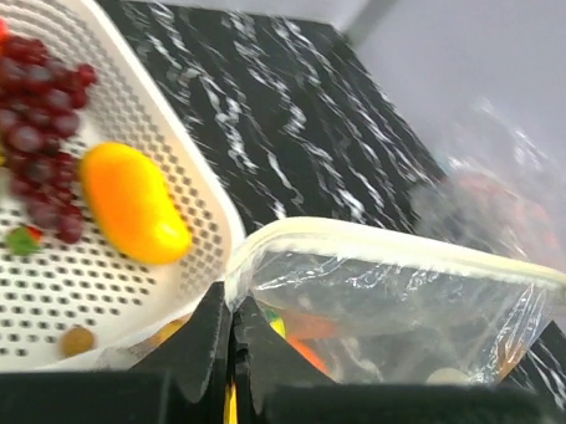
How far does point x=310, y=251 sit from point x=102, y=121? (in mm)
about 354 millimetres

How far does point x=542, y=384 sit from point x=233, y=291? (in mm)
about 651 millimetres

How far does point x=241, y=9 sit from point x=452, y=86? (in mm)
about 375 millimetres

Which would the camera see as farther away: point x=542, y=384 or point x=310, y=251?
point x=542, y=384

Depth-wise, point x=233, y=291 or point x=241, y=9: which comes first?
point x=233, y=291

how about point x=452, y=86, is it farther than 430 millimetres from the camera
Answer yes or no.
yes

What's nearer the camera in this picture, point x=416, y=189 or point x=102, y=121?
point x=102, y=121

